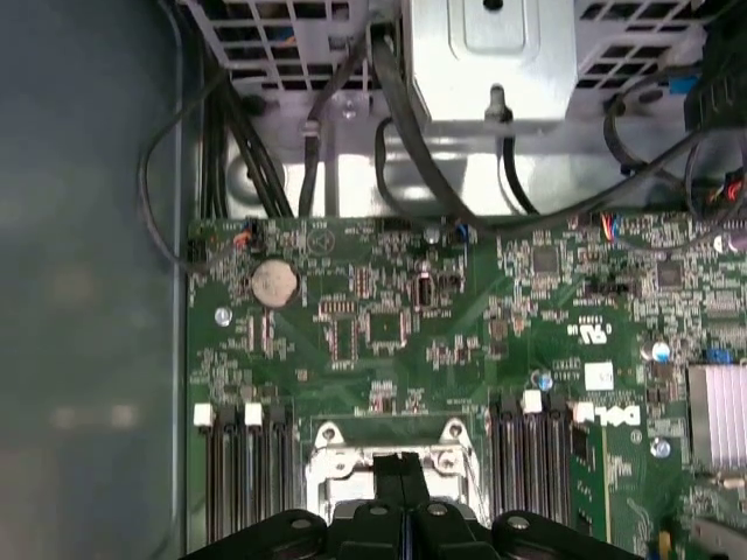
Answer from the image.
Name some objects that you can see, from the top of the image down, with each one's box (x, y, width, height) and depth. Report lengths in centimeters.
- black cable: [299, 33, 67, 184]; 18.6 cm
- black cable: [372, 37, 332, 200]; 14.2 cm
- black cable: [603, 65, 96, 124]; 20.3 cm
- black cable: [224, 86, 69, 131]; 22.0 cm
- black cable: [374, 118, 60, 108]; 22.8 cm
- black cable: [614, 133, 133, 120]; 20.0 cm
- black cable: [502, 136, 37, 79]; 22.1 cm
- green circuit board: [187, 218, 560, 340]; 20.8 cm
- silver heat sink: [689, 365, 58, 108]; 19.8 cm
- black memory slot: [546, 398, 26, 127]; 20.0 cm
- black memory slot: [500, 398, 26, 113]; 20.2 cm
- black memory slot: [490, 402, 17, 116]; 20.1 cm
- black memory slot: [523, 413, 27, 104]; 20.0 cm
- black memory slot: [221, 426, 16, 111]; 19.8 cm
- black memory slot: [247, 427, 18, 97]; 19.8 cm
- black memory slot: [205, 428, 18, 116]; 19.9 cm

